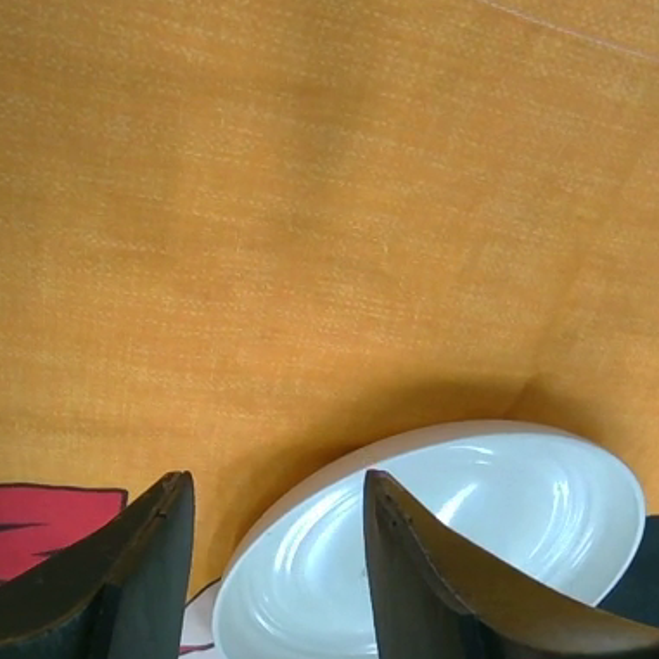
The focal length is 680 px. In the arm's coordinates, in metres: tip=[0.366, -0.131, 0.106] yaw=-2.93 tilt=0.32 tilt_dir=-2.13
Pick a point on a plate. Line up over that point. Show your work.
Plate: pixel (509, 514)
Spot straight below the gripper: (218, 302)
Gap right in the picture: about 0.127 m
Gap up in the picture: about -0.128 m
Picture right, in the arm's axes = (cos(yaw), sin(yaw)) = (cos(-2.93), sin(-2.93)) = (-0.978, -0.210)
Picture up, in the arm's axes = (-sin(yaw), cos(yaw)) = (0.210, -0.978)
Move = gap right * picture right + gap up * picture up = 0.127 * (-0.978, -0.210) + (-0.128) * (0.210, -0.978) = (-0.151, 0.099) m
New position = tip + move = (0.366, -0.131) + (-0.151, 0.099) = (0.215, -0.032) m
Length of the move = sqrt((-0.151)^2 + 0.099^2) = 0.181 m
Lined up before moving (within 0.02 m)? 0.181 >= 0.02, so no
